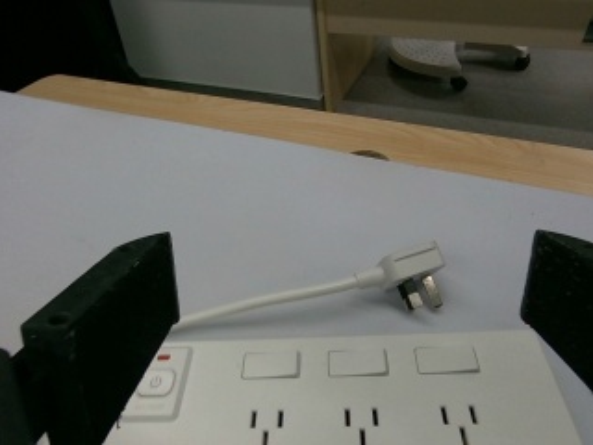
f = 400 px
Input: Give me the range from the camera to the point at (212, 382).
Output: Close to 0.204 meters.
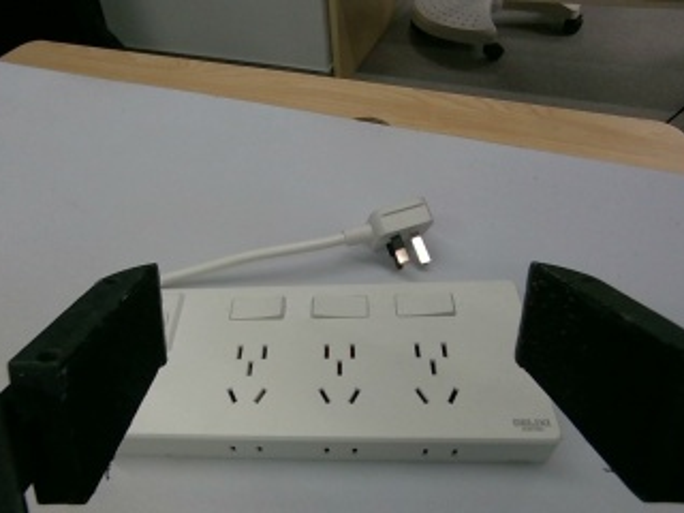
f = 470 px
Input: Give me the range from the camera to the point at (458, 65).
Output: Close to 1.603 meters.
